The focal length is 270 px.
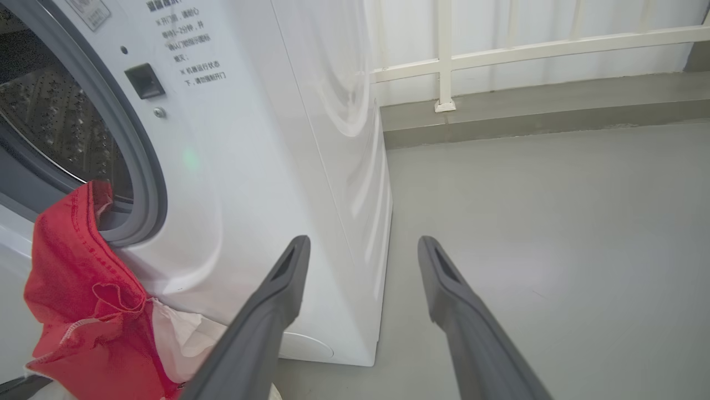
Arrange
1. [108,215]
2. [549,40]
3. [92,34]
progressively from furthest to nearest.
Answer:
[549,40], [108,215], [92,34]

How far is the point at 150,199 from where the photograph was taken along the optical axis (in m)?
0.28

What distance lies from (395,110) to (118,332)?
1.14 meters

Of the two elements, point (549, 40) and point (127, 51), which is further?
point (549, 40)

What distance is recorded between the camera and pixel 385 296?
58.0 cm

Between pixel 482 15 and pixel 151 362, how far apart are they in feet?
4.22

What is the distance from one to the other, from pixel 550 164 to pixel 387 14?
75.4 centimetres

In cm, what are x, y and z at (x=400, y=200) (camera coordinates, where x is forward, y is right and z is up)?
(82.3, 13.8, 7.0)

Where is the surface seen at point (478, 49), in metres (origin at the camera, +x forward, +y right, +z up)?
(0.971, 0.455, 0.637)

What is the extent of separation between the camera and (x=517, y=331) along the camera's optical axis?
18.53 inches

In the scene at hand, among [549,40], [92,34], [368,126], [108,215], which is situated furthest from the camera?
[549,40]

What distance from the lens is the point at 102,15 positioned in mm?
169

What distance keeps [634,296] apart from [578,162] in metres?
0.48

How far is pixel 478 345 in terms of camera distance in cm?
6.3

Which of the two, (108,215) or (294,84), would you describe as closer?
(294,84)

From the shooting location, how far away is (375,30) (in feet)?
3.13

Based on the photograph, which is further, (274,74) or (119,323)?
(119,323)

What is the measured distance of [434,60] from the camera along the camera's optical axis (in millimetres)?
992

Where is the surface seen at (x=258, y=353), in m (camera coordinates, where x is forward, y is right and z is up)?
(0.063, -0.022, -0.030)

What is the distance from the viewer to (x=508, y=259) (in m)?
0.59

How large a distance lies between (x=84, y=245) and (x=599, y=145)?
1.27 meters

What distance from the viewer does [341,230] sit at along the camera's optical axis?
1.011 ft

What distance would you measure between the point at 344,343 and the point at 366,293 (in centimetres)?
7.8
